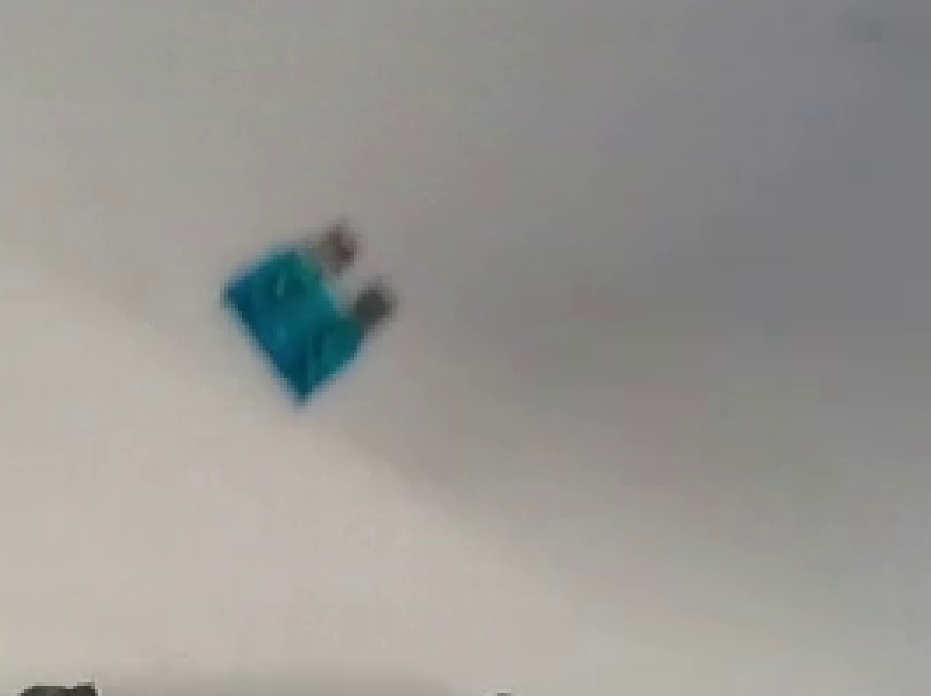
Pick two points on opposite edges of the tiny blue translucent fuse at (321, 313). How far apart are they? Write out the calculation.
Real size ≈ 1.8 cm
Endpoints: (278, 254), (354, 359)
Size in pixels = √((354 − 278)² + (359 − 254)²) = 130 px
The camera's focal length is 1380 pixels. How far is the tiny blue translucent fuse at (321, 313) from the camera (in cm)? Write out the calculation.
Distance from the camera = focal length × real size / size in pixels = 1380 × 1.8 / 130 = 19.1 cm
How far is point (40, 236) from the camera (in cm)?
18.9
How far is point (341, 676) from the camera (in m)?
0.208
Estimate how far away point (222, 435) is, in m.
0.197
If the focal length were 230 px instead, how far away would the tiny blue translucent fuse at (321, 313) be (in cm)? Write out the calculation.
Distance from the camera = focal length × real size / size in pixels = 230 × 1.8 / 130 = 3.2 cm
